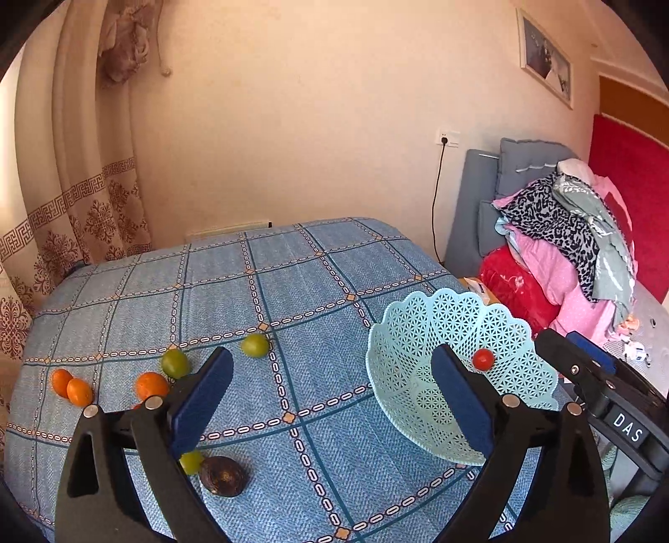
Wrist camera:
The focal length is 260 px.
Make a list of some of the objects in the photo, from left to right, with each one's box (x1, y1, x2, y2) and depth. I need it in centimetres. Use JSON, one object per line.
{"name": "orange fruit", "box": [135, 372, 169, 401], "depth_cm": 20.2}
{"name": "green lime", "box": [161, 349, 191, 380], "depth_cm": 23.4}
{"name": "green lime", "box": [179, 450, 204, 476], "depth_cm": 15.4}
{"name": "green lime", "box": [240, 333, 270, 358], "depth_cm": 27.5}
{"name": "light blue plastic basket", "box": [366, 289, 557, 465], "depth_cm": 27.5}
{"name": "white wall socket", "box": [435, 129, 460, 148], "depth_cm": 119.6}
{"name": "gray cushion", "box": [444, 150, 498, 277], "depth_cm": 150.4}
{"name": "red cherry tomato", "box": [472, 348, 495, 371], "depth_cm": 25.1}
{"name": "gray cushion", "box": [478, 201, 506, 257], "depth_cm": 130.1}
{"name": "gray cushion", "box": [495, 138, 577, 198], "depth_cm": 111.1}

